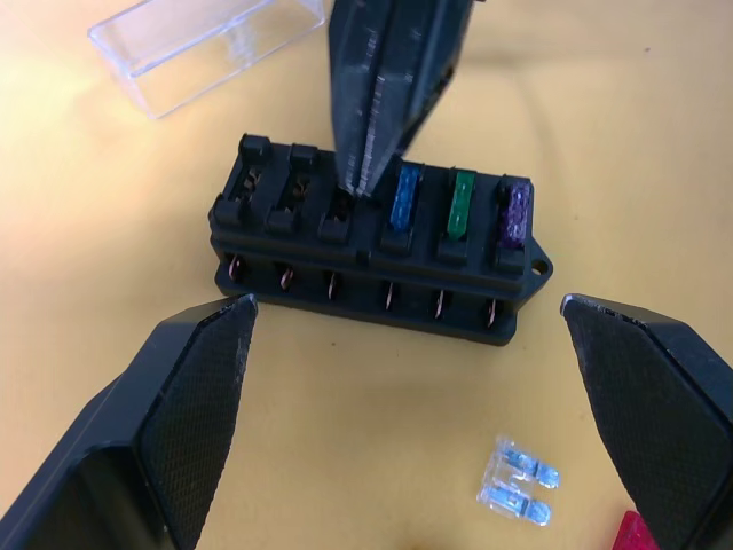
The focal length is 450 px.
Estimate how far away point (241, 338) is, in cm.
9.4
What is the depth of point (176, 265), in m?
0.155
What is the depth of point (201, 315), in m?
0.082
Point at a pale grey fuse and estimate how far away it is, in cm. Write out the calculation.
Position in the image: (519, 481)
Opposite edges: (511, 515), (530, 455)
Span in the image = sqrt((530 - 511)**2 + (515 - 455)**2) = 63 px
Physical span ~ 1.6 cm
Depth = focal length * physical span / span in the image = 450 * 1.6 / 63 = 11.4 cm
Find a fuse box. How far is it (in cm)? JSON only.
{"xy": [378, 246], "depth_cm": 12.4}
